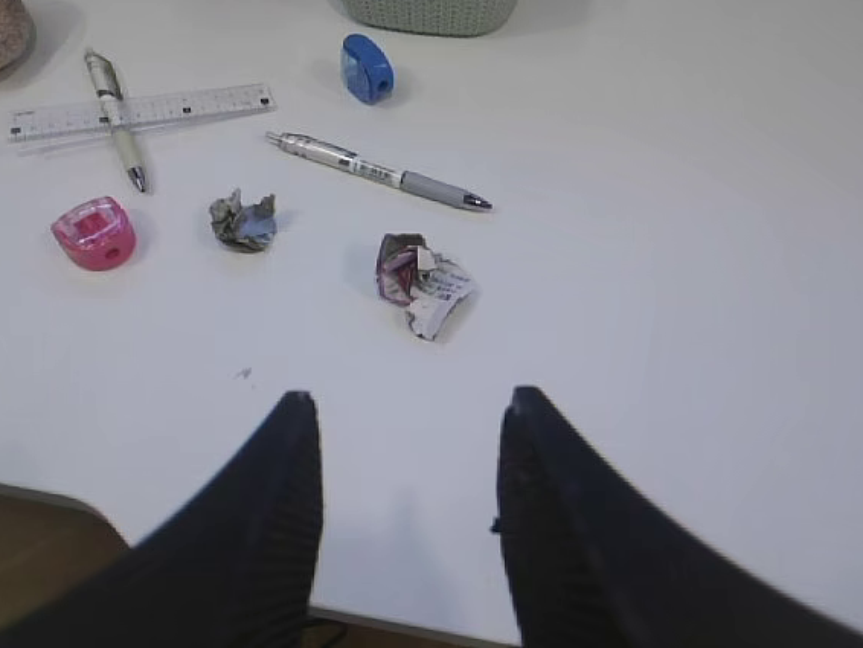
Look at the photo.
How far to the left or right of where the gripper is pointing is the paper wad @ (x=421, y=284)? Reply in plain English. The side offset from the fingertips to the paper wad @ (x=421, y=284) works out to 12 mm right.
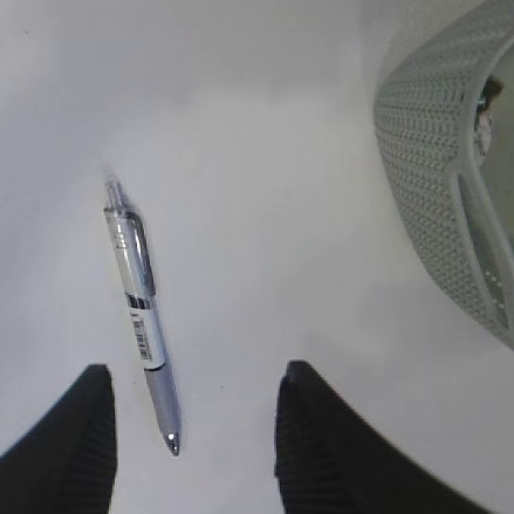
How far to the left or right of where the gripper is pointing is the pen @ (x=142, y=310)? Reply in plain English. The side offset from the fingertips to the pen @ (x=142, y=310) works out to 23 mm left.
